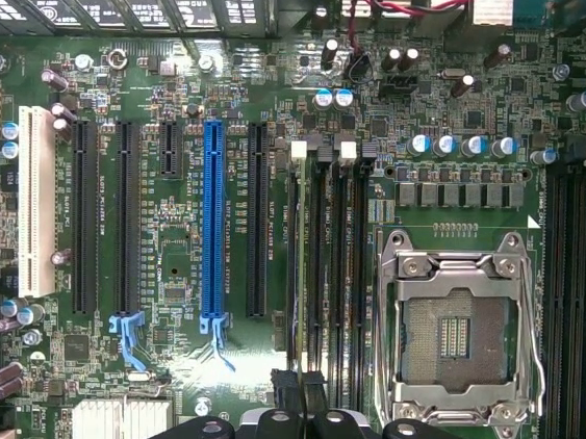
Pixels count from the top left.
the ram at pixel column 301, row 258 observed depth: 19.1 centimeters
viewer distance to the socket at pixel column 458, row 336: 19.8 centimeters
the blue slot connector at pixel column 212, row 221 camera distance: 19.0 centimeters
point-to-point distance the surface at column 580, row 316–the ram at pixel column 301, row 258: 13.9 centimeters
